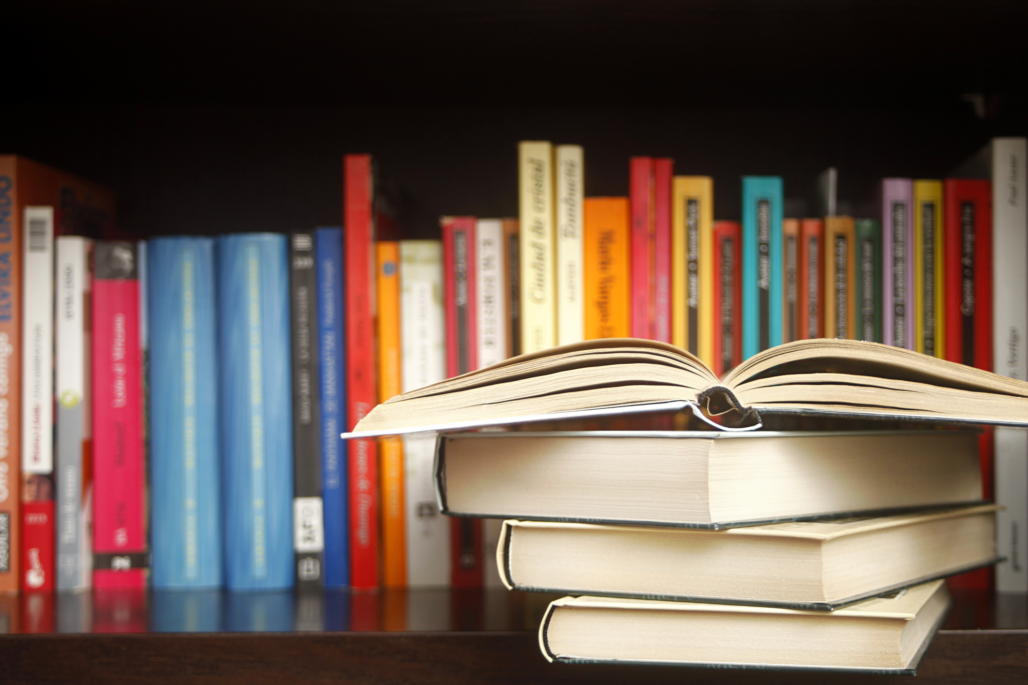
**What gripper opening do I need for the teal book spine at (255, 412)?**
3.7 centimeters

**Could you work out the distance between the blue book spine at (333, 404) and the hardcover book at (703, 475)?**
21.9 centimeters

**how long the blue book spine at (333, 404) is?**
19.7 centimeters

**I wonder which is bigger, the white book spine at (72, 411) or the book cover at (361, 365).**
the book cover

